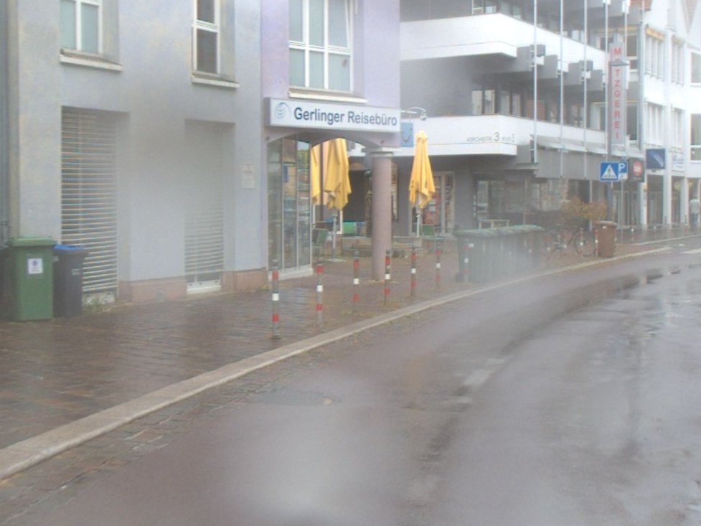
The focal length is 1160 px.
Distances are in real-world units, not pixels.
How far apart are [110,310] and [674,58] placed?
182ft

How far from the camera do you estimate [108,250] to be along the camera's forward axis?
57.8ft

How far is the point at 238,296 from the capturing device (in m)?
20.0

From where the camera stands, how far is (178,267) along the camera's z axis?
18.6 meters

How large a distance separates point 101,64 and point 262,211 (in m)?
5.11

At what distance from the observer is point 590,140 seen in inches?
2035

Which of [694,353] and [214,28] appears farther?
[214,28]

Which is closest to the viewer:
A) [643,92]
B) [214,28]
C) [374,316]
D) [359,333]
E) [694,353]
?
[694,353]

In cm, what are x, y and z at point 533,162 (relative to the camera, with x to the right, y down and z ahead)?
(686, -360, 4363)

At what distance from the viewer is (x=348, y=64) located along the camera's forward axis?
921 inches

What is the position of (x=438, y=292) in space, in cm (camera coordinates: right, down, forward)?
(163, 52, 2160)

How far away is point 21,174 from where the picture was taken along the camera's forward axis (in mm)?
15459

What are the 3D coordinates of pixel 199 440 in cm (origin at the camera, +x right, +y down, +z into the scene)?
(-102, 114, 782)

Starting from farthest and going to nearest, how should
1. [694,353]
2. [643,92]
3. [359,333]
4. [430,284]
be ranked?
[643,92], [430,284], [359,333], [694,353]

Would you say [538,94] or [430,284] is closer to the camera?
[430,284]

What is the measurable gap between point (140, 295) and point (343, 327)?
4.09m

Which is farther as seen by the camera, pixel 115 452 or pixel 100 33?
pixel 100 33

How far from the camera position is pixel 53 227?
1601 cm

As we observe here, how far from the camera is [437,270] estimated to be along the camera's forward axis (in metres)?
27.4

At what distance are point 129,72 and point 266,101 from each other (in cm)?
436

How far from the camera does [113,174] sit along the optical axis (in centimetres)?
1754

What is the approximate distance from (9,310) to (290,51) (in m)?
8.56

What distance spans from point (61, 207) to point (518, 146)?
29809 mm
